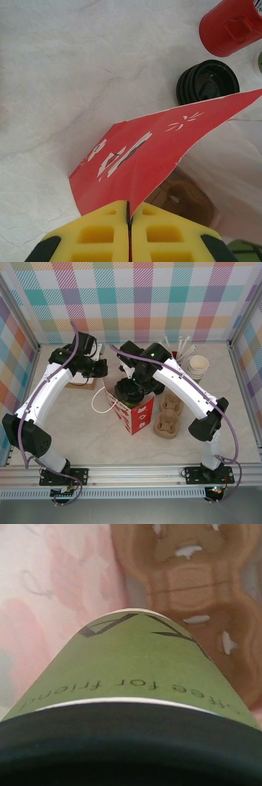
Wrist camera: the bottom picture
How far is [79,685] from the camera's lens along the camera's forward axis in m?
0.07

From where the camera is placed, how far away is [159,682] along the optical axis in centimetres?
7.1

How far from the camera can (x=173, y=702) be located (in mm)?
63

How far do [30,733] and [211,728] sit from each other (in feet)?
0.09

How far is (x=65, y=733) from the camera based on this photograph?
52mm

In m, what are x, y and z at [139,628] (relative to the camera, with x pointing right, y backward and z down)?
(0.003, -0.113, -0.009)

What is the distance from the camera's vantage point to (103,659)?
8.4 centimetres

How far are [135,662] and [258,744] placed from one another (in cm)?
3.5

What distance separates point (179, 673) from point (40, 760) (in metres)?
0.04

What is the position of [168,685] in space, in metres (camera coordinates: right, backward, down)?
(0.008, -0.070, 0.006)

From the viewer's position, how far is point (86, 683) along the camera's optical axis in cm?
7.1

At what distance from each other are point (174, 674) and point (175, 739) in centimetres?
2.8

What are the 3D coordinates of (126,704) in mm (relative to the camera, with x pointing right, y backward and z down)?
(-1, -59, 8)

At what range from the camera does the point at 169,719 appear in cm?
5.5

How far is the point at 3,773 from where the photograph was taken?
52 mm

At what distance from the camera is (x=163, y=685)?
0.229ft
